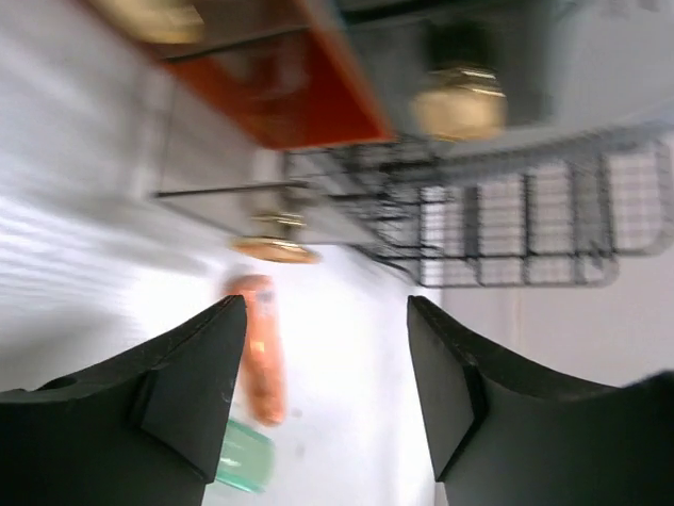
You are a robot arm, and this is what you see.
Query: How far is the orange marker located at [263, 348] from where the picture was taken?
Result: 8.7 in.
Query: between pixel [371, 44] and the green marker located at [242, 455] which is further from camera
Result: The green marker located at [242, 455].
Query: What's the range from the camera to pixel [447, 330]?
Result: 4.1 in.
